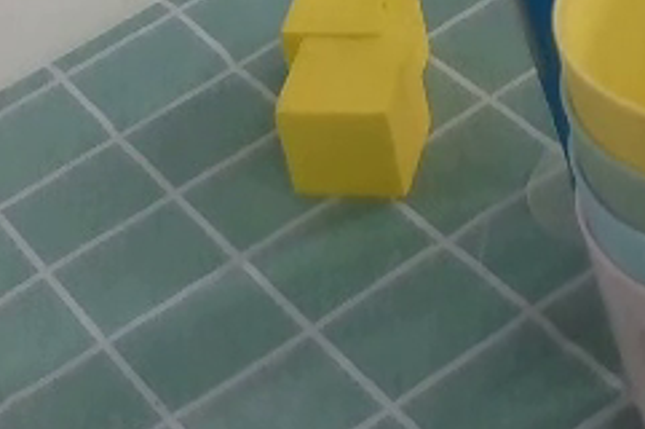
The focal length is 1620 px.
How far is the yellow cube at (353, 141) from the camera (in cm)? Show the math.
Real size ≈ 4.8 cm
Edges: (353, 41), (353, 197)
Size in pixels = 197 − 41 = 156 px
Distance from the camera = focal length × real size / size in pixels = 1620 × 4.8 / 156 = 49.8 cm
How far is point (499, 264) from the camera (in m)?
0.475
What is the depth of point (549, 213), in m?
0.484
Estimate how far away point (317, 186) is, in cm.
51.0
